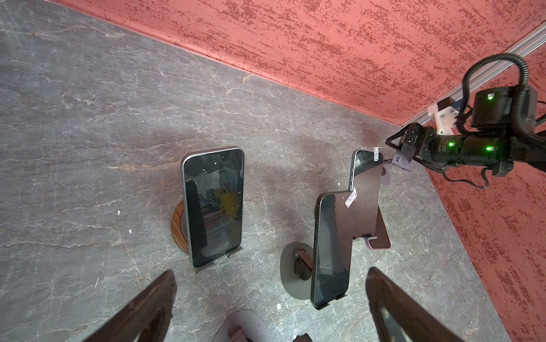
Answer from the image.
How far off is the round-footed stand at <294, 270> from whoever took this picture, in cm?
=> Around 32.6 cm.
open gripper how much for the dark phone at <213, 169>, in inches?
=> That'd be about 2.8 in.
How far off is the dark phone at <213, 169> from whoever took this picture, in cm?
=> Roughly 20.8 cm from the viewpoint.
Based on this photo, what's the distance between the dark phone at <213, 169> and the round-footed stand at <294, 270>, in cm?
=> Looks like 22.3 cm.
